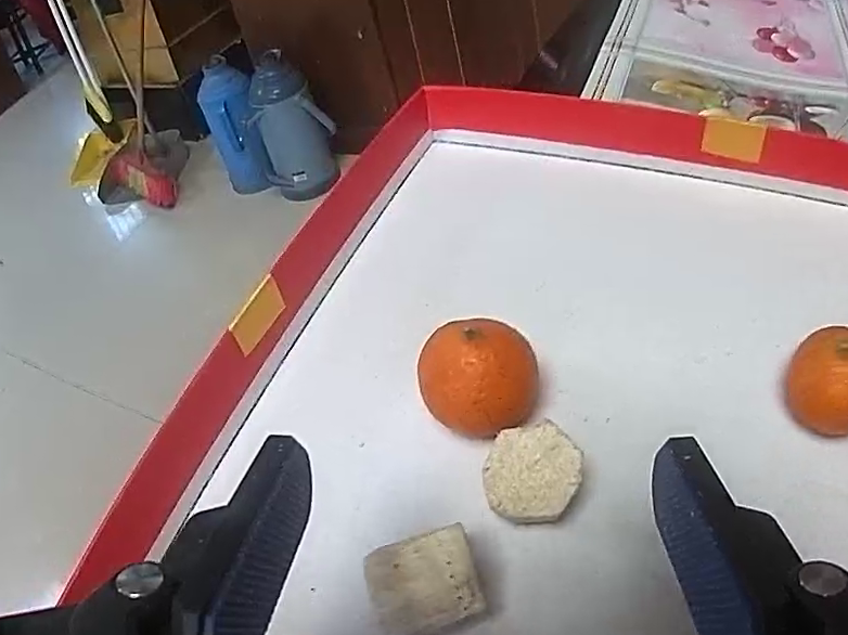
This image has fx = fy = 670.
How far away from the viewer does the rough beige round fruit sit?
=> 16cm, roughly.
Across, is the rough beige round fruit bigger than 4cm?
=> No.
